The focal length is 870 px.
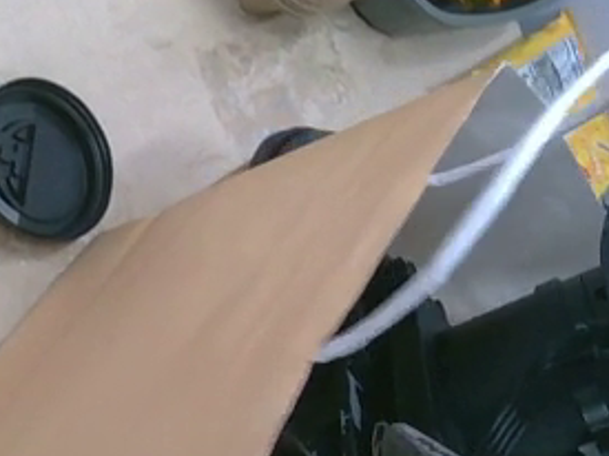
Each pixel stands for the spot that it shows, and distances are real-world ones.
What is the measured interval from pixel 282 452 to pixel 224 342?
73mm

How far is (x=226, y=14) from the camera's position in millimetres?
608

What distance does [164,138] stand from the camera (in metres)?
0.547

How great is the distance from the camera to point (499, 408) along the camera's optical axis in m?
0.247

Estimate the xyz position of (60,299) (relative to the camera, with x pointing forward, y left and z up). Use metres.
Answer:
(0.427, 0.124, -0.036)

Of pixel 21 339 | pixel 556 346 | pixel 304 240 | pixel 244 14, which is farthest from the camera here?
pixel 244 14

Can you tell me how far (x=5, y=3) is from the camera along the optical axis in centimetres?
48.8

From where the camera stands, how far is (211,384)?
262 millimetres

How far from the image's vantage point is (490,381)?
0.821ft

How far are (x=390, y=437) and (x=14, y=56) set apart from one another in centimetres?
40.9

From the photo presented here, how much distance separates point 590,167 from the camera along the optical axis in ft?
2.808

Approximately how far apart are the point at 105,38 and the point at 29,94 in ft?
0.264

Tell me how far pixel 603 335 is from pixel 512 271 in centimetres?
12.7

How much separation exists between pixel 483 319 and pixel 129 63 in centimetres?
34.4

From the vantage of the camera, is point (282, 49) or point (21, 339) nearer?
point (21, 339)

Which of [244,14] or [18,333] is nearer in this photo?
[18,333]

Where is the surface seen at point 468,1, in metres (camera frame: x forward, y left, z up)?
(0.731, -0.127, 0.179)

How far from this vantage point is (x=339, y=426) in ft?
0.819

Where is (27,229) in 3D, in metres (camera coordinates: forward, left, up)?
(0.452, 0.149, 0.000)

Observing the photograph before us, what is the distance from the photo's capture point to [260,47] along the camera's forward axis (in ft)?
2.046

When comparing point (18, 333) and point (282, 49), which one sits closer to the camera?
point (18, 333)

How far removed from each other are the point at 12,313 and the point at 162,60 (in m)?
0.201

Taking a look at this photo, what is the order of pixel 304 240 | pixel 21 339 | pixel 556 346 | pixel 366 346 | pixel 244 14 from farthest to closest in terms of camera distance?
pixel 244 14 > pixel 21 339 > pixel 304 240 > pixel 366 346 > pixel 556 346
